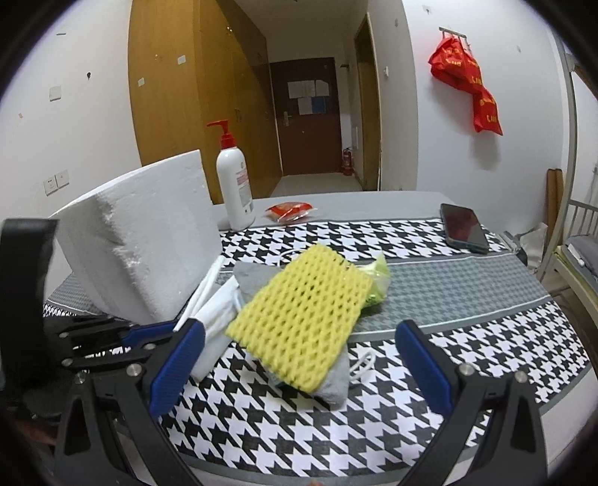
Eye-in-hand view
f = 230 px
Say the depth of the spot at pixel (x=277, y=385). 155 millimetres.
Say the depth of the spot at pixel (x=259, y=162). 2459 millimetres.
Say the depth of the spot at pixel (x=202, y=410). 140 millimetres.
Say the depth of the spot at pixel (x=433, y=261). 270 millimetres.
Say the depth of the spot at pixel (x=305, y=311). 157 millimetres.
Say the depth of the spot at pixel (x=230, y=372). 172 millimetres.
